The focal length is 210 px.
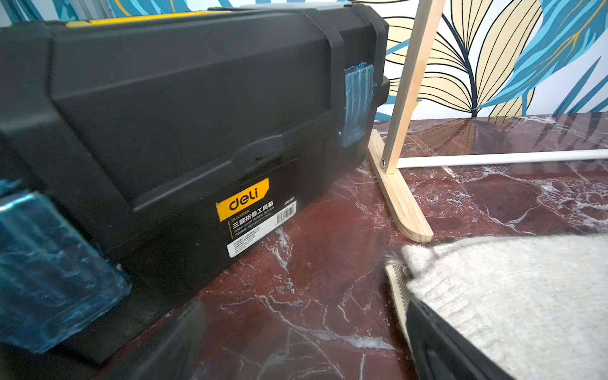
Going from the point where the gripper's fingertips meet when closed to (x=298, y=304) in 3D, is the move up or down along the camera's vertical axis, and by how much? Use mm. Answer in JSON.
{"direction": "down", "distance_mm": 45}

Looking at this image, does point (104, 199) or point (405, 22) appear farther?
point (405, 22)

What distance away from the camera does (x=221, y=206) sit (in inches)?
6.42

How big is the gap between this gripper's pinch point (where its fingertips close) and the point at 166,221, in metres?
0.098

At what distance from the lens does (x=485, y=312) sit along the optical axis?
0.151m

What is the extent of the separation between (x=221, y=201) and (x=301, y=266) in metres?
0.103

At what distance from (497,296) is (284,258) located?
0.176 metres

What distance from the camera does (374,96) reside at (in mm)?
243

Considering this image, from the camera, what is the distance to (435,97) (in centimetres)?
42.6

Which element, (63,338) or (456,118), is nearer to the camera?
(63,338)

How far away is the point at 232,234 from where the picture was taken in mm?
189

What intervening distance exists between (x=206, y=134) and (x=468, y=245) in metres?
0.233

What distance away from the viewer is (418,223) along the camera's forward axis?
0.233m

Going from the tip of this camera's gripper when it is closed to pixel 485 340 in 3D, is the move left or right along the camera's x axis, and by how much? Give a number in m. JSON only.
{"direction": "right", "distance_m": 0.120}

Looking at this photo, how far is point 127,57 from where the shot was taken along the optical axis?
0.102 m

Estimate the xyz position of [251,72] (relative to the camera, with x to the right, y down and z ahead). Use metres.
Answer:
(-0.033, -0.071, 0.137)

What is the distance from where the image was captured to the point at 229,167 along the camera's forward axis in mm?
149

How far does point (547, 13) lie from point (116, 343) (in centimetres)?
69.2

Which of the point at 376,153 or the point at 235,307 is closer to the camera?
the point at 235,307

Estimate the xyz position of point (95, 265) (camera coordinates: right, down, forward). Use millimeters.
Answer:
(-108, 37, 111)

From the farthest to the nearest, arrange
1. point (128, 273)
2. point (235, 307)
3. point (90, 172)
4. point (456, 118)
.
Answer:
point (456, 118) → point (235, 307) → point (128, 273) → point (90, 172)

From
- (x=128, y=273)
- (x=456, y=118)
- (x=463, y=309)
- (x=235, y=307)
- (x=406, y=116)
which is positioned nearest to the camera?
(x=128, y=273)

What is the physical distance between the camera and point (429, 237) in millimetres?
223

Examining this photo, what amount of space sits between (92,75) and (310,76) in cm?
13.2

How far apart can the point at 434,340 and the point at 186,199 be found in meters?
0.141

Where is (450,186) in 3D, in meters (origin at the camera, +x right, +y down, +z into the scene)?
(0.202, -0.004, 0.292)

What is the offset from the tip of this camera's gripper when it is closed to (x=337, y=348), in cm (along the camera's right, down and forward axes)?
(2.6, 6.5, 6.9)
